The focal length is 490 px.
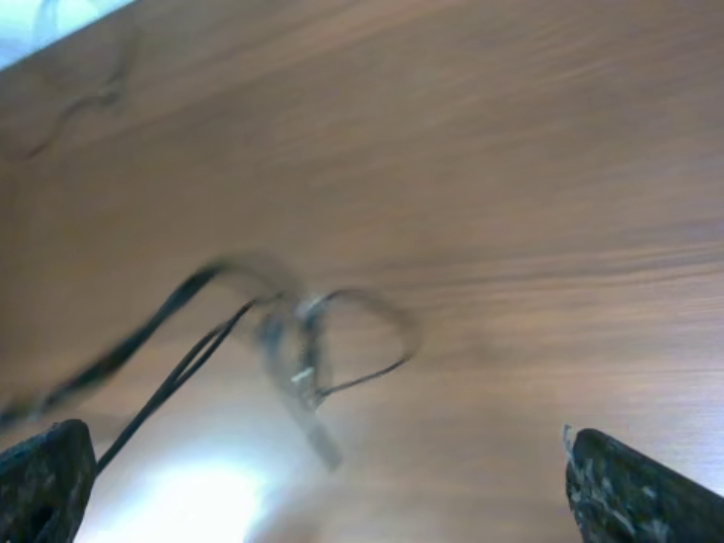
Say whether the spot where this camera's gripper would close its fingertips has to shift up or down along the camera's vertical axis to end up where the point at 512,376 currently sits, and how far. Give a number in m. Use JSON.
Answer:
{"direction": "down", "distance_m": 0.057}

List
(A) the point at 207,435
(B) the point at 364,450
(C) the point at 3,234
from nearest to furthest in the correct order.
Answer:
1. (B) the point at 364,450
2. (A) the point at 207,435
3. (C) the point at 3,234

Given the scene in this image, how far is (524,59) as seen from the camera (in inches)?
16.85

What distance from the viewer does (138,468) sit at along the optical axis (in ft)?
1.970

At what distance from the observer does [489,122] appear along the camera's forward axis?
1.441 ft

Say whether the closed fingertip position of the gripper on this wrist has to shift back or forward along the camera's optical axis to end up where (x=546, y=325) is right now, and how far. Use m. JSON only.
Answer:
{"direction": "forward", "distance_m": 0.331}

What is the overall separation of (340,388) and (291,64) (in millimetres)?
341

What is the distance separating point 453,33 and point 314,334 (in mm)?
316

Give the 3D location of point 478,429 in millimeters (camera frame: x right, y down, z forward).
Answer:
(105, 143, 449)

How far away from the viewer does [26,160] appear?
26.20 inches

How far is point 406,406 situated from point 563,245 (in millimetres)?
204

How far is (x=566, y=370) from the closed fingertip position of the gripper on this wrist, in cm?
37.5

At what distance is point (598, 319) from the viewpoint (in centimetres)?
41.2

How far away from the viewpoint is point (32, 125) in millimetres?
660

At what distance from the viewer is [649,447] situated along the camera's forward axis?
15.78 inches

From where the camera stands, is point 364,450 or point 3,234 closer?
point 364,450

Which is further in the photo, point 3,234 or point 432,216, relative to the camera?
point 3,234

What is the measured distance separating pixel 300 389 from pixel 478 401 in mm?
182

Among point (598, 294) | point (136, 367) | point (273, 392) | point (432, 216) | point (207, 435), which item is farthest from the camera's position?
point (136, 367)

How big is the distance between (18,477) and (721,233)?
0.451 metres

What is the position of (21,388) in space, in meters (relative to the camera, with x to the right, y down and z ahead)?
(-0.493, 0.170, 0.679)

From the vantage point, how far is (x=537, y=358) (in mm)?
429

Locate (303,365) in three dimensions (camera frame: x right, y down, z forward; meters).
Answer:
(-0.061, 0.099, 0.511)

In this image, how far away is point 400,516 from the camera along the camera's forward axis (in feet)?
1.567

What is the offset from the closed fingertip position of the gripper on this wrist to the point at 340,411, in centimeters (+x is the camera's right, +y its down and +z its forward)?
(-1.7, 10.7, 40.3)

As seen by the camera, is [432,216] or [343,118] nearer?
[432,216]

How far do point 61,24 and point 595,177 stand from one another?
0.665 meters
